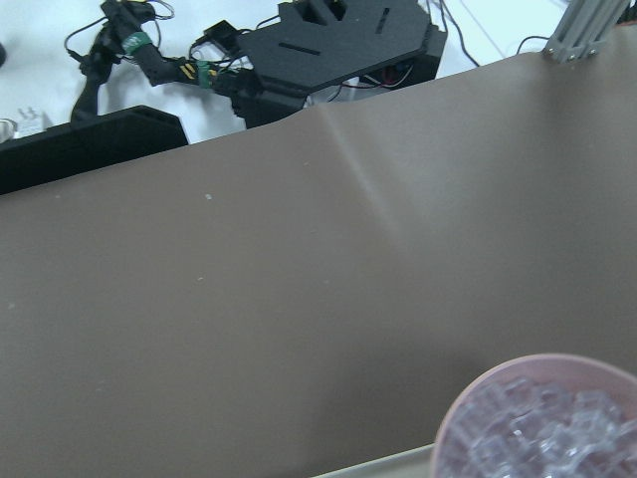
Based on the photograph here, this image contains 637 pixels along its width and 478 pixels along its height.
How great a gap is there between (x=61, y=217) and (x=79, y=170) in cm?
7.0

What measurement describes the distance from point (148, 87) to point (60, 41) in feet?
0.572

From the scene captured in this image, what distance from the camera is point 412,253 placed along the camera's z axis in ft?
1.556

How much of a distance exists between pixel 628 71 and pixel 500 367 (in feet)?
1.607

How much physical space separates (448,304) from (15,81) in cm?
70.1

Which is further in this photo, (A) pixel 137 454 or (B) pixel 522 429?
(A) pixel 137 454

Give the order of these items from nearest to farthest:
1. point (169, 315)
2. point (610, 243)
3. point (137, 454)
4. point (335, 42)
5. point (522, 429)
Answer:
point (522, 429) → point (137, 454) → point (169, 315) → point (610, 243) → point (335, 42)

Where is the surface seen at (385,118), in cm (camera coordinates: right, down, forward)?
(7.9, -14.7, 55.2)

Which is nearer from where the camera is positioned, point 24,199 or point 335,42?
point 24,199

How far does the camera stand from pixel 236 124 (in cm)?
67.0

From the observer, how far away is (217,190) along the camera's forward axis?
0.504 meters

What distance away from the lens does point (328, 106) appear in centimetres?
55.7

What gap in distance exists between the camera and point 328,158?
0.524 m

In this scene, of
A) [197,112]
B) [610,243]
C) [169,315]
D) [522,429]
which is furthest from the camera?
[197,112]

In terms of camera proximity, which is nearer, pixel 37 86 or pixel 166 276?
pixel 166 276

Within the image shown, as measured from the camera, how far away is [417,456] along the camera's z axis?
15.32 inches

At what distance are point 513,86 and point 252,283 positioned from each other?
406 millimetres

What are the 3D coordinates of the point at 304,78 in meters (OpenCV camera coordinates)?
(-0.018, -0.196, 0.556)

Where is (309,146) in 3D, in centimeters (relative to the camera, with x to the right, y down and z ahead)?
(-1.1, -10.9, 53.1)

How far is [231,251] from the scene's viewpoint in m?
0.472

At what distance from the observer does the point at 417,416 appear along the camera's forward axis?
40.4cm

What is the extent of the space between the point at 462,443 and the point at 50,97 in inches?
27.83

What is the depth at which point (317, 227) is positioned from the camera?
0.486 meters
